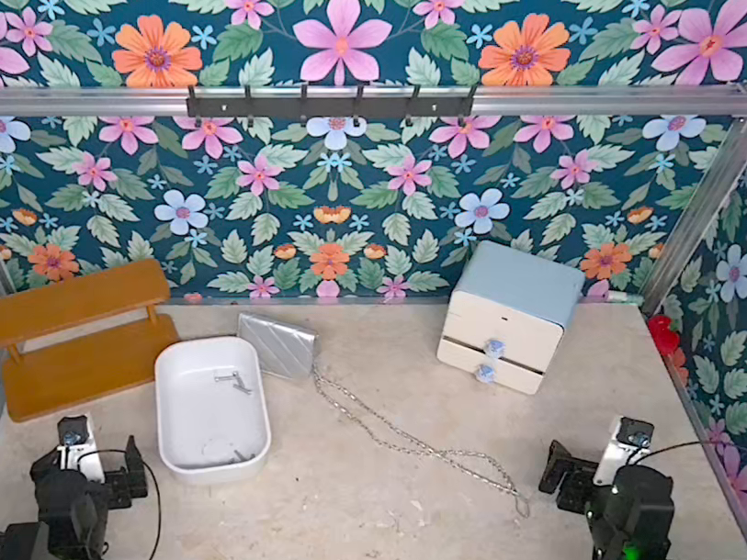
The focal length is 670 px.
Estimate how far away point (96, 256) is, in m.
1.19
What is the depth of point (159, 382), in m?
1.04
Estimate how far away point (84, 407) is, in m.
1.08
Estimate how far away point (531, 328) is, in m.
0.98
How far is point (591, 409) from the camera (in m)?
1.09
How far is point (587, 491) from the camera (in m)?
0.83
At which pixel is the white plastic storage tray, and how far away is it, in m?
(209, 393), 1.101 m
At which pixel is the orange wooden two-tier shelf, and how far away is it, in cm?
(88, 335), 117.1 cm
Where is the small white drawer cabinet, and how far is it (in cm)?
(507, 312), 99.5 cm
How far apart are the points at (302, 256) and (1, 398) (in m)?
0.56
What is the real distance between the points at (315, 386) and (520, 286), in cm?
35.5
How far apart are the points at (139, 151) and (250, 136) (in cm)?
17.3
